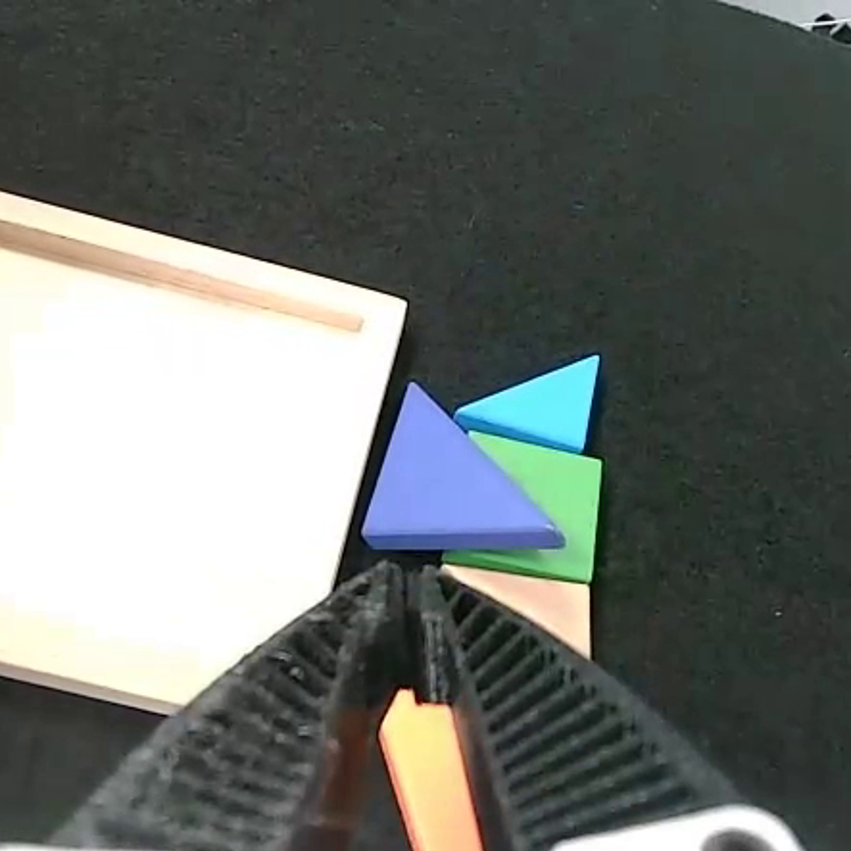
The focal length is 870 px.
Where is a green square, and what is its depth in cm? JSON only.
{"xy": [559, 481], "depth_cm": 21.7}
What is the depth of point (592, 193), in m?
0.285
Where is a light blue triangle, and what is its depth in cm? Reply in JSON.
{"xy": [542, 412], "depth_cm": 22.6}
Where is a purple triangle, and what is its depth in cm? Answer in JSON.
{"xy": [444, 498], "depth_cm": 20.4}
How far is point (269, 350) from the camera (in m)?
0.227
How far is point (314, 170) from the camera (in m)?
0.268
